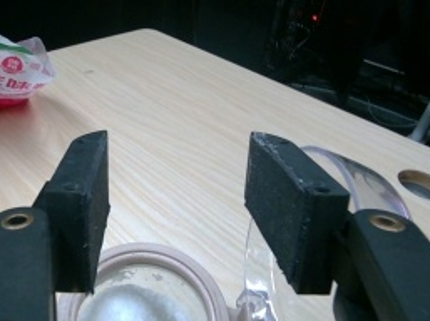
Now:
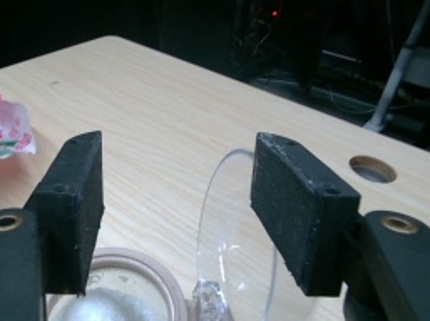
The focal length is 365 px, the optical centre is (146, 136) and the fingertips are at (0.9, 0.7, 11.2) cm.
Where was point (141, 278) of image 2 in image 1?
[177, 278]
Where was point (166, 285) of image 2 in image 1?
[206, 288]
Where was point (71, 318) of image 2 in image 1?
[101, 313]
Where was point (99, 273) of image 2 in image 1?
[133, 269]
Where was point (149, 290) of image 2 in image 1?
[185, 291]
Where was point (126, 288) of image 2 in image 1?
[158, 287]
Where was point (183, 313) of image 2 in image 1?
out of view
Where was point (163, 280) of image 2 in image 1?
[202, 282]
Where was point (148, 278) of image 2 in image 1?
[185, 279]
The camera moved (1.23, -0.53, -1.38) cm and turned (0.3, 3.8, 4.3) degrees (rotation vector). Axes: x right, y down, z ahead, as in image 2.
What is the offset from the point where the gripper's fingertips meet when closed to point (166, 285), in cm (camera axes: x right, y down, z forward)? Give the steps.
In image 1: (206, 288)
Lens distortion: small
With the camera's turn undone = (206, 288) rotated by (-0.3, -3.8, -4.3) degrees = (193, 285)
Disparity in x = 193 − 166 = 27 px
Pixels from centre = 193 − 146 = 47 px
Depth = (focal length × move right − pixels from centre × move ahead) / disparity = (365 × 1.23 − 47 × (-1.38)) / 27 = (448.95 − (-64.86)) / 27 = 513.81 / 27 = 19.0 cm
Right of the camera = (x − centre x) × depth / focal length = (166 − 146) × 19.0 / 365 = 1.0 cm
Down from the camera = (y − centre y) × depth / focal length = (285 − 136) × 19.0 / 365 = 7.8 cm
From the fingertips = (right, down, depth) − fingertips = (1.0, 7.8, 19.0) − (0.9, 0.7, 11.2) = (0.1, 7.1, 7.8) cm
If I closed now, would that point be between the fingertips? no
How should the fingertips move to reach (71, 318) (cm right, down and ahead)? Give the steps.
In image 1: (101, 313)
Lens distortion: small
With the camera's turn undone = (101, 313) rotated by (-0.3, -3.8, -4.3) degrees = (90, 321)
Disparity in x = 90 − 71 = 19 px
Pixels from centre = 90 − 146 = -56 px
Depth = (focal length × move right − pixels from centre × move ahead) / disparity = (365 × 1.23 − (-56) × (-1.38)) / 19 = (448.95 − 77.28) / 19 = 371.67 / 19 = 19.6 cm
Right of the camera = (x − centre x) × depth / focal length = (71 − 146) × 19.6 / 365 = -4.0 cm
Down from the camera = (y − centre y) × depth / focal length = (318 − 136) × 19.6 / 365 = 9.8 cm
From the fingertips = (right, down, depth) − fingertips = (-4.0, 9.8, 19.6) − (0.9, 0.7, 11.2) = (-4.9, 9.1, 8.4) cm
If I closed now, would that point be between the fingertips? no
